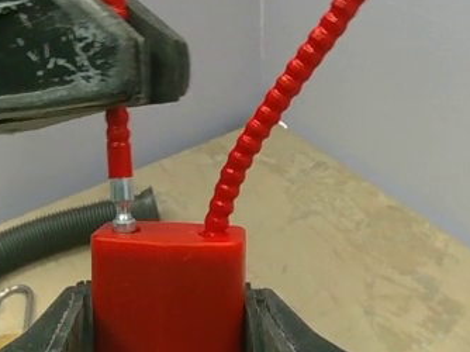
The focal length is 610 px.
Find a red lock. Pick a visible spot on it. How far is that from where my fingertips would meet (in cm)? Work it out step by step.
Where the fingertips would meet: pixel (173, 278), depth ≈ 14.8 cm
Red lock: pixel (168, 273), depth ≈ 13.0 cm
Ahead = object depth - fingertip depth = 13.0 - 14.8 = -1.8 cm
Right of the fingertips ≈ -0.1 cm
Down from the fingertips ≈ -0.4 cm
Straight-line distance = sqrt(ahead^2 + right^2 + down^2) = sqrt((-1.8)^2 + (-0.1)^2 + (-0.4)^2) = 1.8 cm
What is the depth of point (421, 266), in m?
0.677
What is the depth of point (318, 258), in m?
0.703
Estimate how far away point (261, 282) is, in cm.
68.3
